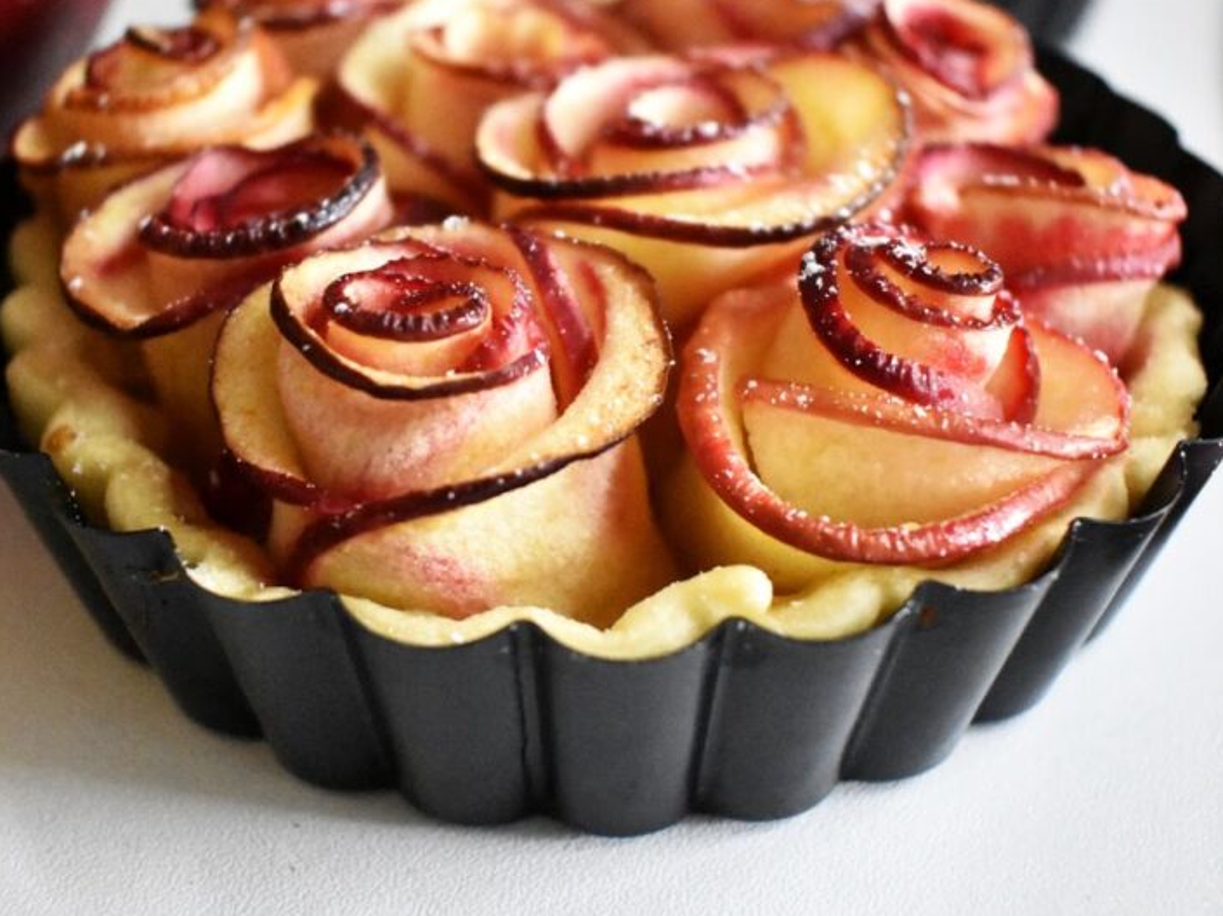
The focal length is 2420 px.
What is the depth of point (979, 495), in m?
0.20
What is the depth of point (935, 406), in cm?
19.8
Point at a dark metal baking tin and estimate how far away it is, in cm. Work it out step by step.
Location: (564, 693)
Edge pixels: (118, 644), (1166, 535)
Apparent span = √((1166 - 118)² + (644 - 535)²) = 1054 px
Actual span ≈ 9.0 cm
Depth = focal length × actual span / apparent span = 2420 × 9.0 / 1054 = 20.7 cm
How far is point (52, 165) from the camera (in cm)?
23.2
